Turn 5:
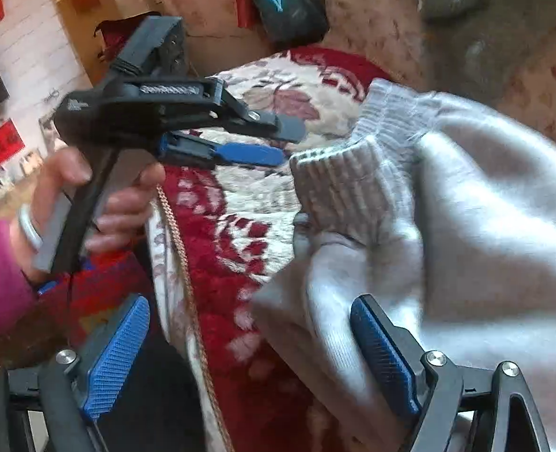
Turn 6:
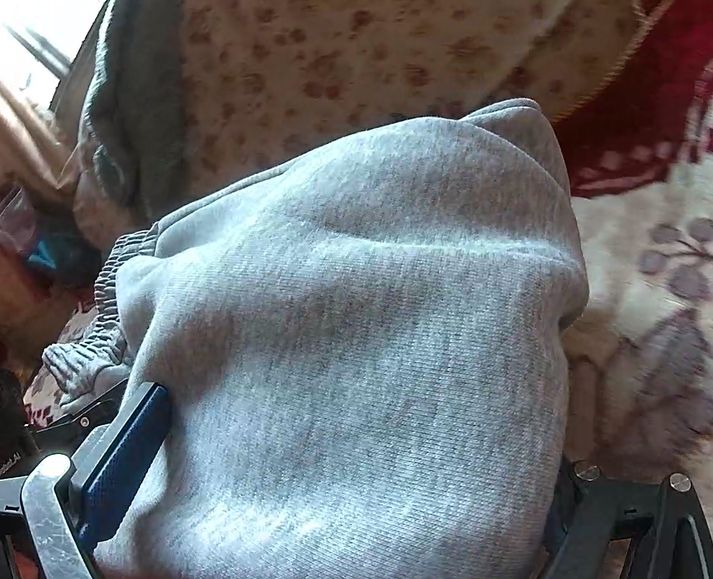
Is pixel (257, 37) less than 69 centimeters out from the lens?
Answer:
Yes
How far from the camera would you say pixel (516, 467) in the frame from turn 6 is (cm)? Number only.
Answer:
7.4
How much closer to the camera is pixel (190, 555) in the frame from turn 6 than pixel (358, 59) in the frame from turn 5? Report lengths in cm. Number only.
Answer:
47.1
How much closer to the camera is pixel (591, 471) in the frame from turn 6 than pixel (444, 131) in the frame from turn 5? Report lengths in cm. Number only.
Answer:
7.3
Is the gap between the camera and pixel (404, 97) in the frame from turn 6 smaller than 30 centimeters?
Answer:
No
